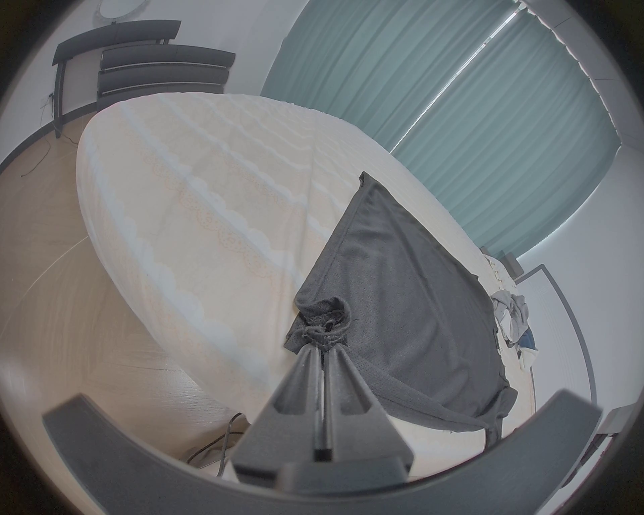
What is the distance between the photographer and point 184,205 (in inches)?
4.91

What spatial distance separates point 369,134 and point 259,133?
5.080 feet

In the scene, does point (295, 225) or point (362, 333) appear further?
point (295, 225)

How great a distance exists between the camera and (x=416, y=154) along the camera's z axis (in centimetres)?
129.1

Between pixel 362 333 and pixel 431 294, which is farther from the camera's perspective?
pixel 431 294

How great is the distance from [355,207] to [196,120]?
0.985 feet

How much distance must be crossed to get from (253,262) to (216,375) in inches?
3.44

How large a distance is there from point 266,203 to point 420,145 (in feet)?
5.52

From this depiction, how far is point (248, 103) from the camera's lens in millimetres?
324

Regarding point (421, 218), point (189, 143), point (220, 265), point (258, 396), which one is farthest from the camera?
point (421, 218)

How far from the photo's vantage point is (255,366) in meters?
0.10

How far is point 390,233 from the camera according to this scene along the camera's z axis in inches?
11.55

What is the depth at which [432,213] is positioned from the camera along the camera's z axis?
24.91 inches

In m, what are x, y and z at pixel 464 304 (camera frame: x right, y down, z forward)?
(0.332, 0.109, 0.324)

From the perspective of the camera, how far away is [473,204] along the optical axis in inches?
49.34

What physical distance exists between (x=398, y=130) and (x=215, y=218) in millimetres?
1742

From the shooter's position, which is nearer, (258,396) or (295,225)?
(258,396)

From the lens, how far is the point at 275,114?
36.8cm

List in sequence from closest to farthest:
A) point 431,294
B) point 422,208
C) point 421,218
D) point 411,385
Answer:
point 411,385
point 431,294
point 421,218
point 422,208

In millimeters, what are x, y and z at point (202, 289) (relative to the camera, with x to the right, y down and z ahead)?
(-82, 22, 106)

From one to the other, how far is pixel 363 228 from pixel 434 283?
7.19 inches

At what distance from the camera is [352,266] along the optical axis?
196mm

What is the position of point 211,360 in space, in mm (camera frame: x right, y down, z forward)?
(-73, 68, 93)
